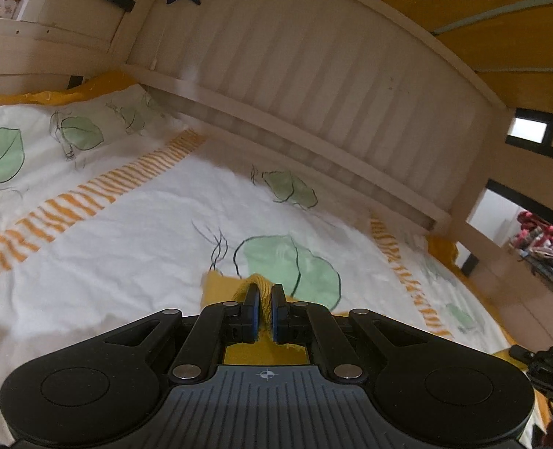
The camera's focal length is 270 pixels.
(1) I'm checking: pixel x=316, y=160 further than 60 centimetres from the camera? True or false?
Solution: True.
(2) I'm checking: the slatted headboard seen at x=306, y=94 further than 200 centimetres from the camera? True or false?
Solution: False.
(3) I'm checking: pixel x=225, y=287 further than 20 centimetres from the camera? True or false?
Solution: True.
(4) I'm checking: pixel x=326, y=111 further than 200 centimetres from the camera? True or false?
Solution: False.
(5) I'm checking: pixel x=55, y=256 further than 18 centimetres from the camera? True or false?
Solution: True.
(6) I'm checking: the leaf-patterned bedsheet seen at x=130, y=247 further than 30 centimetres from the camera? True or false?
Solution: True.
